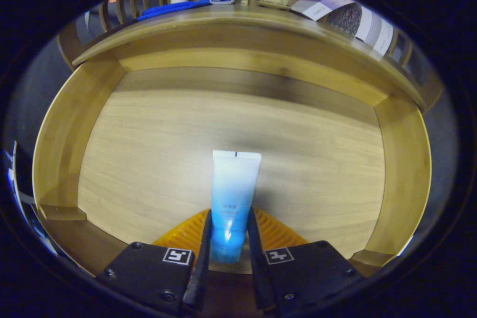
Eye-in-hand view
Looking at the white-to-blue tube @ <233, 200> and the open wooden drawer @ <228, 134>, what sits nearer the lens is the white-to-blue tube.
